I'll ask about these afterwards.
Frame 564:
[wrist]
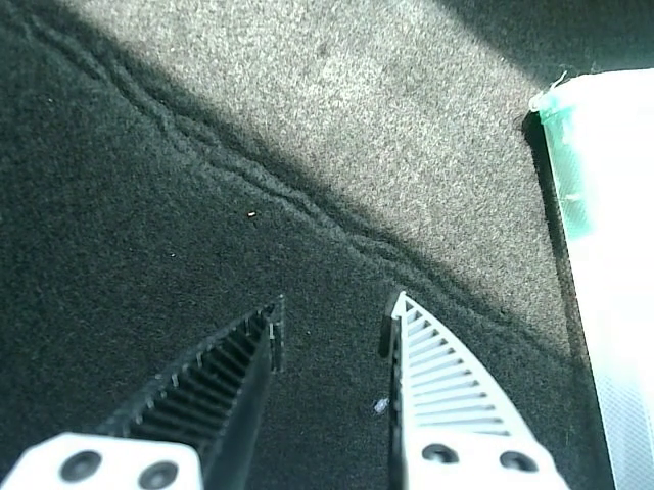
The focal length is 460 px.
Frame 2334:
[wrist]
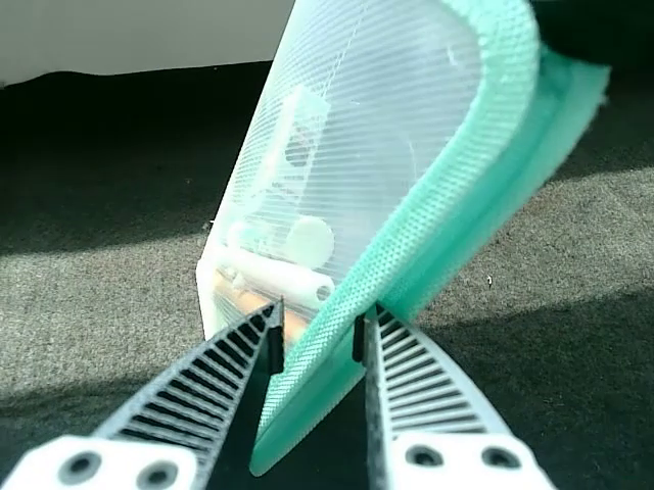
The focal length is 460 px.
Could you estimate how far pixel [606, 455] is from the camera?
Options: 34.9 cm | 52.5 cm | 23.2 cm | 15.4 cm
23.2 cm
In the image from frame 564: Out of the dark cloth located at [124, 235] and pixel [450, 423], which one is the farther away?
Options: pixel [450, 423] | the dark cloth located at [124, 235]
the dark cloth located at [124, 235]
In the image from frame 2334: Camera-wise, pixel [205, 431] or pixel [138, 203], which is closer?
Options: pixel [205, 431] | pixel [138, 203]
pixel [205, 431]
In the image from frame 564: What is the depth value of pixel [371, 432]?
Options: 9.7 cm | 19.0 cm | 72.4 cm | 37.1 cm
19.0 cm
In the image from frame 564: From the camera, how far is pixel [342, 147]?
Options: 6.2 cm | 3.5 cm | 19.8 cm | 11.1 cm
19.8 cm
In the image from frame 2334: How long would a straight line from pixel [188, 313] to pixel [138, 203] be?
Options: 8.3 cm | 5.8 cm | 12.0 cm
12.0 cm
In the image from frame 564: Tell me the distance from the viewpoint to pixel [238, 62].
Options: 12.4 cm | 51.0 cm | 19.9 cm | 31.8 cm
19.9 cm
